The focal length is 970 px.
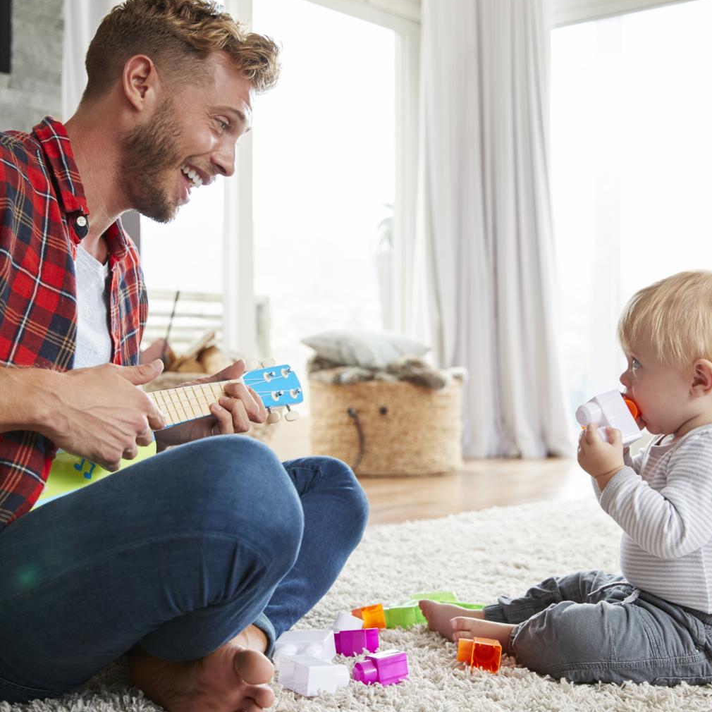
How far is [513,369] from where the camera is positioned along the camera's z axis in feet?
13.9

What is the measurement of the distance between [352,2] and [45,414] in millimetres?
3756

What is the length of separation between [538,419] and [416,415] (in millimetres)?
825

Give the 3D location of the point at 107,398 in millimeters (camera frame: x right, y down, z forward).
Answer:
(-258, 44, 1003)

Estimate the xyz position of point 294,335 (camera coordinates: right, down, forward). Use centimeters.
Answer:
(-27, -9, 426)

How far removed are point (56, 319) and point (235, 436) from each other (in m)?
0.25

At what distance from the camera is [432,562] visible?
6.62 feet

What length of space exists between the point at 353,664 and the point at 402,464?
2343 mm

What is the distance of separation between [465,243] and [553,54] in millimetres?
1003

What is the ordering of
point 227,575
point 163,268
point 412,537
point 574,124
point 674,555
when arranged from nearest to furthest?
point 227,575 → point 674,555 → point 412,537 → point 163,268 → point 574,124

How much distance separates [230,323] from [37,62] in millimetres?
1486

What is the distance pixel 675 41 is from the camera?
14.0 feet

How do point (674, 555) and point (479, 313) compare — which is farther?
point (479, 313)

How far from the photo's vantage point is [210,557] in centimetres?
95

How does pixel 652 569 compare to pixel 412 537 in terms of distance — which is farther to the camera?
pixel 412 537

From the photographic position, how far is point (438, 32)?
4.34 m

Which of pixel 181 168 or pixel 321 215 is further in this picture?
pixel 321 215

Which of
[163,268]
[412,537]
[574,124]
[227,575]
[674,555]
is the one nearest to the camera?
[227,575]

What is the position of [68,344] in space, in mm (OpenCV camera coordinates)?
(-325, -13, 1091)

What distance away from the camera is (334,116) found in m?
4.36

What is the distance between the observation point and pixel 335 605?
1.67m

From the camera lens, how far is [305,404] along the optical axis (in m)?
4.41

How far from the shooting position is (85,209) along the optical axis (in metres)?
1.14
